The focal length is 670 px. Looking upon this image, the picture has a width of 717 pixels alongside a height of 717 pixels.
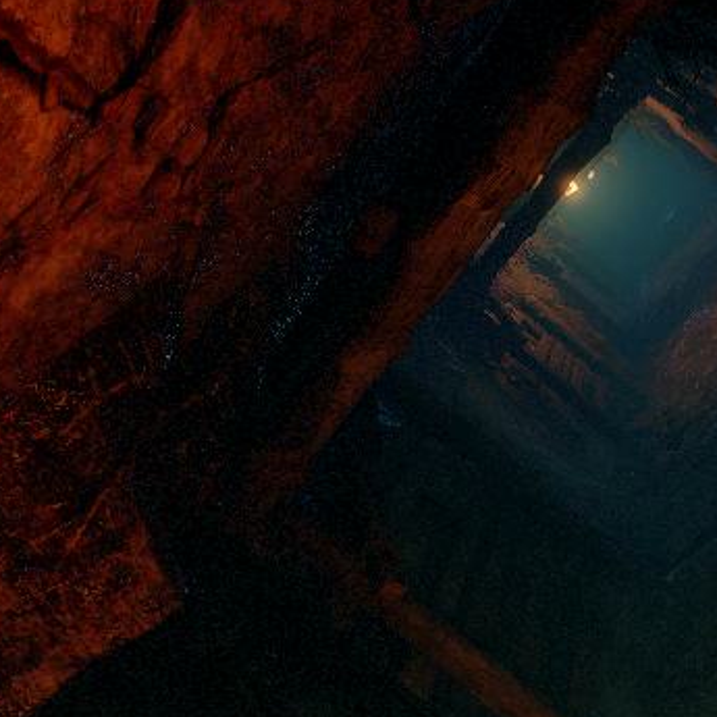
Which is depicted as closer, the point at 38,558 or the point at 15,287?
the point at 15,287

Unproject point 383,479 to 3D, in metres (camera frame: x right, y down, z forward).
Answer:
(0.25, 1.04, 5.72)

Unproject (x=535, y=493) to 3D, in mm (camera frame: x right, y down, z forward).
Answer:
(1831, 1382, 6550)

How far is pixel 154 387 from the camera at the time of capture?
3.40 m

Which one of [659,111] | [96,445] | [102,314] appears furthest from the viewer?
[659,111]

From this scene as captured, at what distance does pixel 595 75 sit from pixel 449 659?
12.0ft

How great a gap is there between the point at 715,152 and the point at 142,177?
10.7 meters

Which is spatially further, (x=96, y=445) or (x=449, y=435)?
(x=449, y=435)

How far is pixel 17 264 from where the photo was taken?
214 centimetres

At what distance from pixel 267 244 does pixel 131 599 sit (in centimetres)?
184

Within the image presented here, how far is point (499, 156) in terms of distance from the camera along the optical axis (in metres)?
3.01

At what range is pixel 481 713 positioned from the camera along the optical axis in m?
5.02

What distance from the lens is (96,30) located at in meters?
1.64

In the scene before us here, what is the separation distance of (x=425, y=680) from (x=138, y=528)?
2.14 meters

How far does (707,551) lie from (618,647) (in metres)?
1.50

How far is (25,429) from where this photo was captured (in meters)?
2.82

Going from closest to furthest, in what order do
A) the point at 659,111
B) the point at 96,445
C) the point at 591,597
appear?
the point at 96,445
the point at 591,597
the point at 659,111

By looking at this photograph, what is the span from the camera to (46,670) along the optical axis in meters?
3.26

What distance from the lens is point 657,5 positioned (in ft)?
8.64

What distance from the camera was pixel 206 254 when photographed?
3127 millimetres

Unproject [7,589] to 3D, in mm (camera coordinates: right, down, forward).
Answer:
(-1457, 990, 3112)

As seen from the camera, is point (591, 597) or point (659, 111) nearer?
point (591, 597)

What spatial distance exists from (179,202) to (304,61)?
2.32 feet
